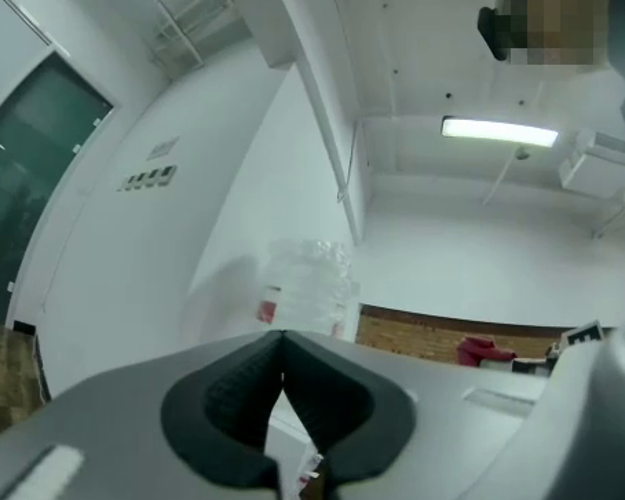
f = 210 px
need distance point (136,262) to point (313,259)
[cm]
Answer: Around 57 centimetres, point to point.
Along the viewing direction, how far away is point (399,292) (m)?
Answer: That's 2.68 metres.
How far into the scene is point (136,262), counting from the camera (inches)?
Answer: 21 inches.
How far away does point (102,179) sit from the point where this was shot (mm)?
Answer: Roughly 1074 millimetres from the viewpoint.
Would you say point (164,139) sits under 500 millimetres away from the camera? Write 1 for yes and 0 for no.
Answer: 0
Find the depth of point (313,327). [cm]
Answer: Close to 47 centimetres.
